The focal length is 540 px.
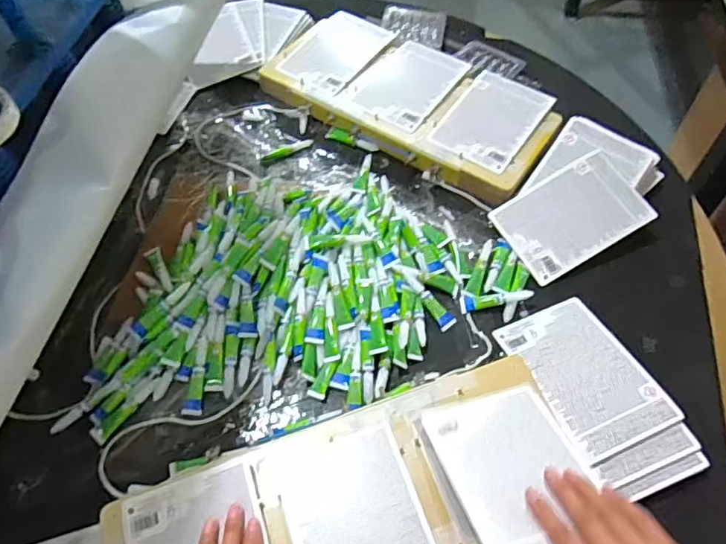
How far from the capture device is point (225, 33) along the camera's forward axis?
885mm

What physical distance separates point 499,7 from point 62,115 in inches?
87.48

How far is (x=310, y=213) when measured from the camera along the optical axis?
2.217 feet

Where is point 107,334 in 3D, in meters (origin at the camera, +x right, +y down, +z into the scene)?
(-0.291, 0.071, 0.622)

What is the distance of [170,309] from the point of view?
61.5 cm

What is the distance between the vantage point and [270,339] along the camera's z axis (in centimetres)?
60.2

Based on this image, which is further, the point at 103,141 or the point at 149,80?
the point at 149,80

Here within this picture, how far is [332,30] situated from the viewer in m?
0.859

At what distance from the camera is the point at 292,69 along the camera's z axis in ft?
2.655

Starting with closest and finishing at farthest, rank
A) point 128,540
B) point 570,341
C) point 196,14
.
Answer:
point 128,540, point 570,341, point 196,14

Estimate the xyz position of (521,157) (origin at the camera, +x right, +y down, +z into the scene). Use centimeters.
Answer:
(20.9, -15.1, 71.3)

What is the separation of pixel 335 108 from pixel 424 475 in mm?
512

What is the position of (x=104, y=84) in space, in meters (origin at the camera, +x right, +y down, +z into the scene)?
(-0.269, -0.195, 0.564)

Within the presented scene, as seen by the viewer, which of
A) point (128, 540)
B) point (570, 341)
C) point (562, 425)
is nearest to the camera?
point (128, 540)

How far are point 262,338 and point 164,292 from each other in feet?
0.423

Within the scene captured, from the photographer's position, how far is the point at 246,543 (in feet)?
1.512

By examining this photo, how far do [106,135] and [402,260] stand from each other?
0.350 metres

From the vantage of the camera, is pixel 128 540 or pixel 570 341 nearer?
pixel 128 540

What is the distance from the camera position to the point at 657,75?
2143 mm

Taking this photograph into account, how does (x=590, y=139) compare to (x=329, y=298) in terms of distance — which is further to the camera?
(x=590, y=139)

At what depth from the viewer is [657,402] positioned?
21.40 inches

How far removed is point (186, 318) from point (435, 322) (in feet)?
0.920

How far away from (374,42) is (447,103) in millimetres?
174
